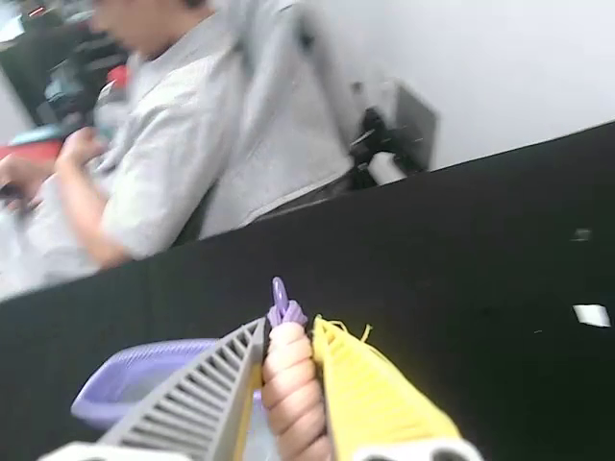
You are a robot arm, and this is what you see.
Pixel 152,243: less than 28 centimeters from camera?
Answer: no
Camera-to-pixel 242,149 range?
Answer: 67.5 centimeters
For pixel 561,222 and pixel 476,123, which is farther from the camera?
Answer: pixel 476,123
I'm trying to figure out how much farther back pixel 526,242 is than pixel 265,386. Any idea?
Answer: 42.1 centimeters
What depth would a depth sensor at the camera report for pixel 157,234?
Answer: 69.7 centimeters
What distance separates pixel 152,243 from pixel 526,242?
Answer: 53.9 centimeters
